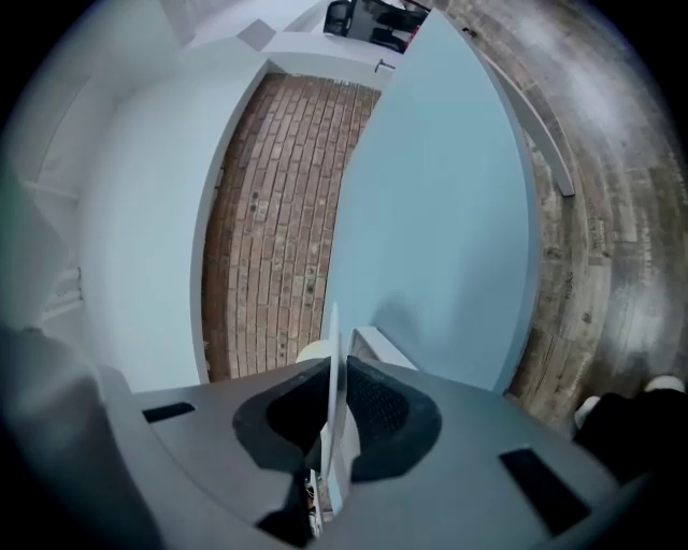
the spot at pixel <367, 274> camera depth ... 294 millimetres.
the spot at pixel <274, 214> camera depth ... 769 millimetres.
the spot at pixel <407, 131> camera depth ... 182 millimetres.
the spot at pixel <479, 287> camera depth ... 86 millimetres.
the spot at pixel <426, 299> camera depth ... 137 millimetres.
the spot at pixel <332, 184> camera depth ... 808 millimetres.
